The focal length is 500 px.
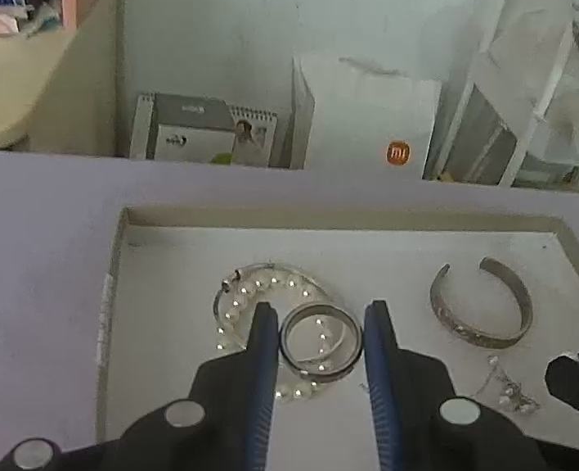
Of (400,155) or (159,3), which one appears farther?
(400,155)

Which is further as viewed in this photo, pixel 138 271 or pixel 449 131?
pixel 449 131

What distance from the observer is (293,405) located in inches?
8.89

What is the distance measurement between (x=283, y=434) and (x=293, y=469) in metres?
0.017

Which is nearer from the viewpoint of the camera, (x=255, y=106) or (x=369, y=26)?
(x=369, y=26)

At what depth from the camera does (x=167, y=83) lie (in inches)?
31.42

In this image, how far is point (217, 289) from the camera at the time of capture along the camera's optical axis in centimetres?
26.0

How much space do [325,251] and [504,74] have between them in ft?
1.734

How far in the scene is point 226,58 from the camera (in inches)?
30.59

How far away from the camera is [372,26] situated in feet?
2.482

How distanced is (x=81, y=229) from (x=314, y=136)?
559 mm

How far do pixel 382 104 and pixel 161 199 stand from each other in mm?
551

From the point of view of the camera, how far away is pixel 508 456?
0.065m

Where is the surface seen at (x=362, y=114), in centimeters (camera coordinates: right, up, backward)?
(11.6, 19.2, -77.6)

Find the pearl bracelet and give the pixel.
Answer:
(243,296)

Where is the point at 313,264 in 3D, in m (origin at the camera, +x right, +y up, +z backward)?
(0.014, -0.017, -0.283)

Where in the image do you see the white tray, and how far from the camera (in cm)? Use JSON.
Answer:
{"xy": [112, 309], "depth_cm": 23.0}

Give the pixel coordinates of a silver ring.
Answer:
[320, 341]

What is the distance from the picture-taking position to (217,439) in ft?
0.250

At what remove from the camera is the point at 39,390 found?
8.13 inches
